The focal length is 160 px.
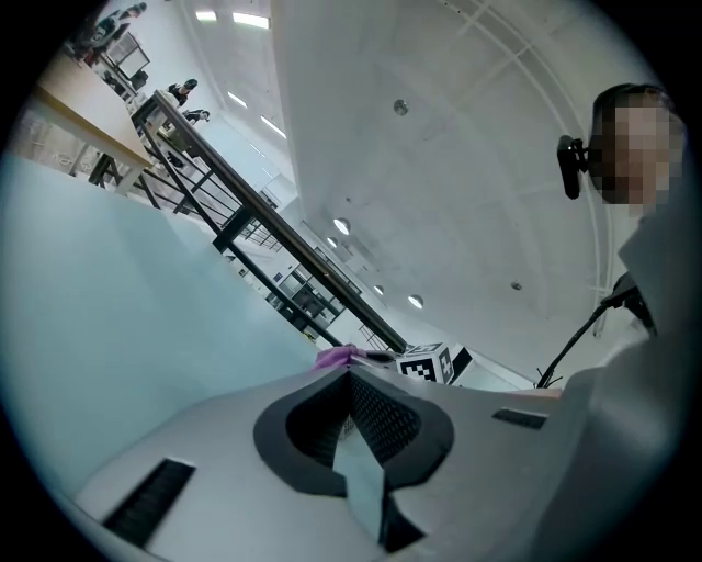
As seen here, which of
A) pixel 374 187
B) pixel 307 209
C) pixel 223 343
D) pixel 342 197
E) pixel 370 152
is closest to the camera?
pixel 223 343

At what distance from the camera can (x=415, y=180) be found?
2781mm

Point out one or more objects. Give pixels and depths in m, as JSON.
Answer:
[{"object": "cloth", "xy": [337, 355], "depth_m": 0.357}]

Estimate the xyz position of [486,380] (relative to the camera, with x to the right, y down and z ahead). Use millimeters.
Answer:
(3990, 2966, 3594)

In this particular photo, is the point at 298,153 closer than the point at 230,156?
Yes

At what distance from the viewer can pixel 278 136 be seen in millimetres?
4032

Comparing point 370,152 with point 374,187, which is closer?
point 370,152

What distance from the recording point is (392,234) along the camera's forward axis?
4398 millimetres

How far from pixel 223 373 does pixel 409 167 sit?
11.704 feet

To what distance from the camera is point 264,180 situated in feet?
14.300

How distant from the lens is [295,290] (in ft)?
24.036

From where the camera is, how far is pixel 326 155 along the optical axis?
298.5 cm

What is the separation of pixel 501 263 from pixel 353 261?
5146 mm

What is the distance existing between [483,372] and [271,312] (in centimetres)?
601.3

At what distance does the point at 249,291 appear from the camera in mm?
528

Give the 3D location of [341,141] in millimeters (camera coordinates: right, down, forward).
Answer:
(-180, -2768, 2723)

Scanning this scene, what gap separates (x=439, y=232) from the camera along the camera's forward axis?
3.238 metres

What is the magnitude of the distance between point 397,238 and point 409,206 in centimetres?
112.4
